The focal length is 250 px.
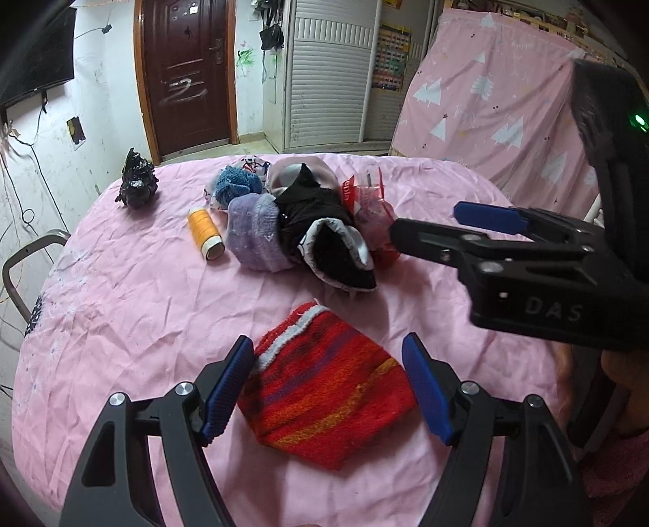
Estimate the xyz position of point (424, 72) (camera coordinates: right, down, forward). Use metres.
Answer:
(0.660, -1.364, 1.152)

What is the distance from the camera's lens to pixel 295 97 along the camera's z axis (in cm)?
153.2

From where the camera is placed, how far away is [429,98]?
3.955ft

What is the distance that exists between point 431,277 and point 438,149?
5.000ft

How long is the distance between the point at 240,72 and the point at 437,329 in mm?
2521

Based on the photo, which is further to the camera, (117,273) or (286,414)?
(117,273)

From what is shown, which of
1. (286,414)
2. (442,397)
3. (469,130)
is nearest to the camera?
(442,397)

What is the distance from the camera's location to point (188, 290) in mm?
150

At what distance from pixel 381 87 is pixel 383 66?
0.215m

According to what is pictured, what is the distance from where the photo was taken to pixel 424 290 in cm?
16.8

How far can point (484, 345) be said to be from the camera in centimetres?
13.6

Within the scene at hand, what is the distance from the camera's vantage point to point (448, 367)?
0.084 m

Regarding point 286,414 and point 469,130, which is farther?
point 469,130

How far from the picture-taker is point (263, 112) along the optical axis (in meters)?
1.982

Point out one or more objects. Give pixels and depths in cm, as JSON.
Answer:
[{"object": "crumpled black plastic bag", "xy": [135, 183], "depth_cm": 18.0}, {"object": "fluffy blue sock", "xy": [237, 183], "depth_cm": 16.1}, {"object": "pink sheet", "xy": [121, 307], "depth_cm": 13.1}, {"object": "pale purple sock", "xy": [253, 232], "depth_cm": 14.4}, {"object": "red crinkly wrapper", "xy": [371, 211], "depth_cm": 14.9}, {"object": "red striped knitted sock", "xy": [329, 401], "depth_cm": 9.8}]

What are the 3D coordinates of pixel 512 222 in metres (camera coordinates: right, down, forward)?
(0.129, -0.037, 0.133)

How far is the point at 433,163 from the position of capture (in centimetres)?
31.2

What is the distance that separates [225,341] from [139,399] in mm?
65
